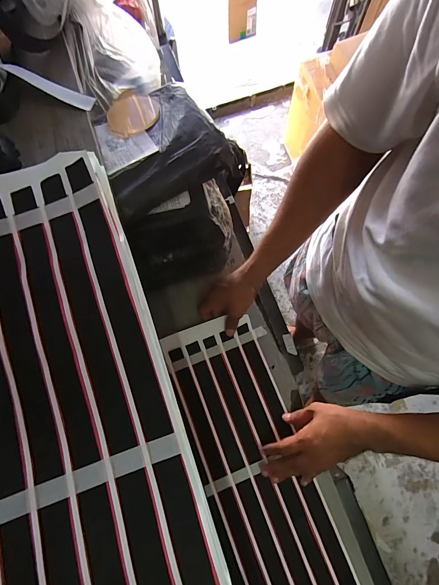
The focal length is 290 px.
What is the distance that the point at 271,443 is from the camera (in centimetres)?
50.5

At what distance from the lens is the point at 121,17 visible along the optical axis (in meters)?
0.49

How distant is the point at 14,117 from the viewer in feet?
1.25

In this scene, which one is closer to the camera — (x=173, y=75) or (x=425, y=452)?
(x=425, y=452)

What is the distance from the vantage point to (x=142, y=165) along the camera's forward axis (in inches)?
15.30

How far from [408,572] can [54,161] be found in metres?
1.78

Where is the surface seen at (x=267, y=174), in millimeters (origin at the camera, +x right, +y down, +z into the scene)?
(260, -622, 1593)

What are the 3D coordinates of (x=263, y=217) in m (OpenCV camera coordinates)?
(0.237, -0.388, 1.562)

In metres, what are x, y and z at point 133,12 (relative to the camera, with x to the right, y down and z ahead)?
(-0.215, -0.705, 0.766)

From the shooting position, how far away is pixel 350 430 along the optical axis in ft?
1.45

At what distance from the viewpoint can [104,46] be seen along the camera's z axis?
48.0 centimetres

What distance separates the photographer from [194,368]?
571 millimetres

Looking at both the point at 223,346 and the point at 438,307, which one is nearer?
the point at 438,307

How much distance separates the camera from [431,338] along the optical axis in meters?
0.29

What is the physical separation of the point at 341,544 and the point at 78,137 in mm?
779

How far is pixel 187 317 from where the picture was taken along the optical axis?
628 millimetres

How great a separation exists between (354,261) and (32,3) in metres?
0.54

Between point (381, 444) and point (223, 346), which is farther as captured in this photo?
point (223, 346)

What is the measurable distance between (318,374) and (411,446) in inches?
15.19

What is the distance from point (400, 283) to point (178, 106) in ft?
1.22

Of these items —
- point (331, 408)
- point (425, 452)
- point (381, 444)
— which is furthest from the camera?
point (331, 408)

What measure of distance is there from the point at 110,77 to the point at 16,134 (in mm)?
223

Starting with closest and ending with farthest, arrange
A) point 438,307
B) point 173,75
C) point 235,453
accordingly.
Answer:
point 438,307, point 235,453, point 173,75
